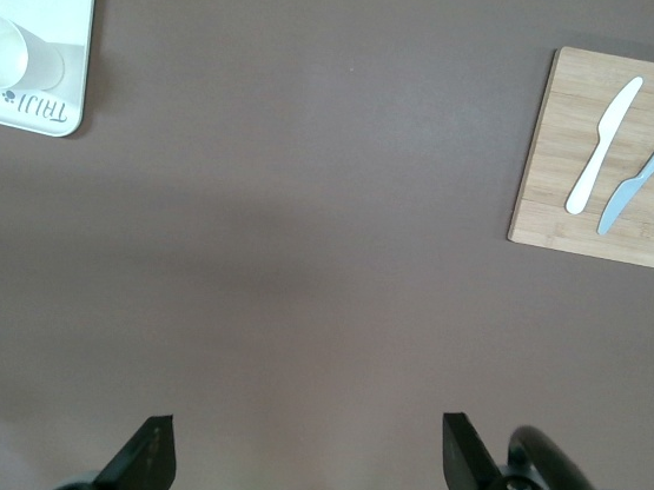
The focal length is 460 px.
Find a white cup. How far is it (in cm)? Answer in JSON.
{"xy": [1, 55], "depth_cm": 55.9}
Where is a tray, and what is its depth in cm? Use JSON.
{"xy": [51, 2], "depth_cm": 54.7}
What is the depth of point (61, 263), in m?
0.621
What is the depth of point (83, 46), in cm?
55.6
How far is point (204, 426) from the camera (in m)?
0.671
